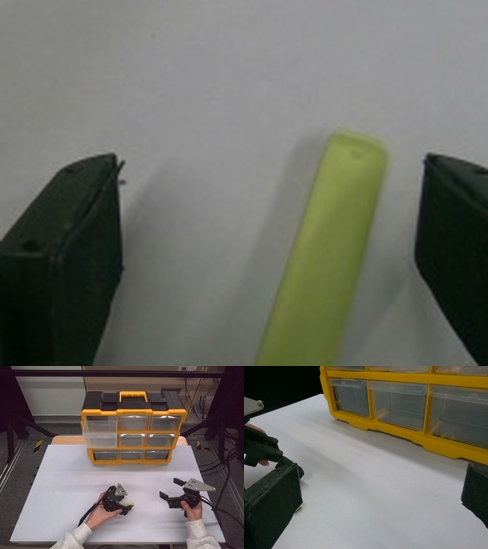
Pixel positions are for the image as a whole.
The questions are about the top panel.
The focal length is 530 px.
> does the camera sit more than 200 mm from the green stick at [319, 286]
No.
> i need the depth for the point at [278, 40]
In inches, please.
5.3 in.
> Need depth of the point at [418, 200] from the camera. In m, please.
0.120 m.
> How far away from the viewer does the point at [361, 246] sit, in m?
0.107 m.
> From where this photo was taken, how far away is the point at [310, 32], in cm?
13.6 cm.
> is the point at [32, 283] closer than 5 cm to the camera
No.
